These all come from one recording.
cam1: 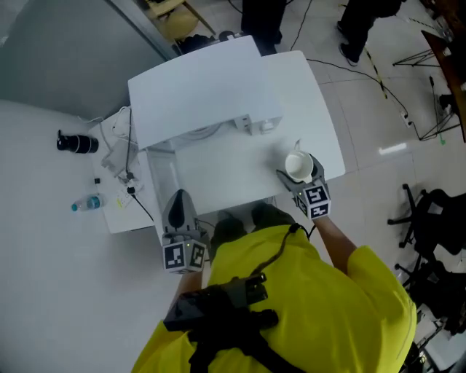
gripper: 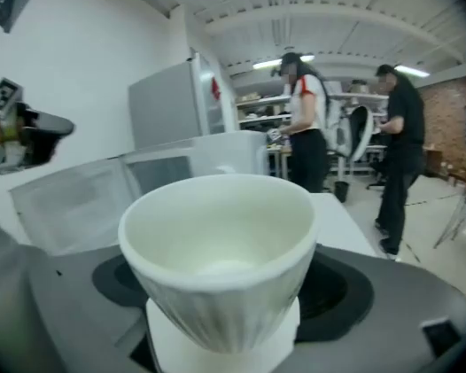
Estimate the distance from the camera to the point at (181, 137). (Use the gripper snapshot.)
Roughly 688 mm
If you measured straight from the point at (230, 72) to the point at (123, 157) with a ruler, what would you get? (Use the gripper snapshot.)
Roughly 3758 mm
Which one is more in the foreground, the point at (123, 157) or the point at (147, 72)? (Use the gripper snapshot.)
The point at (123, 157)
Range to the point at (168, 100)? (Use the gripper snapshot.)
Roughly 617 mm
